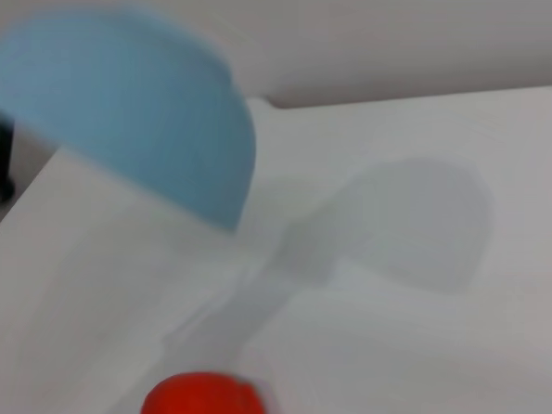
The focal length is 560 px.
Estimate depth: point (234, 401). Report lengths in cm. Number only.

34.1

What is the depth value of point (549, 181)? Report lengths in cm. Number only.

36.5

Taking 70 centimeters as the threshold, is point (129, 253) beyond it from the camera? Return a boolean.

false

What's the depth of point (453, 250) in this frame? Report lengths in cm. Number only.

36.7

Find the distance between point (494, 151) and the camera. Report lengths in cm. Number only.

40.3

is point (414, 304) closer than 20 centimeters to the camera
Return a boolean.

false

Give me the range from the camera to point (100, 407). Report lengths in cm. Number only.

44.4

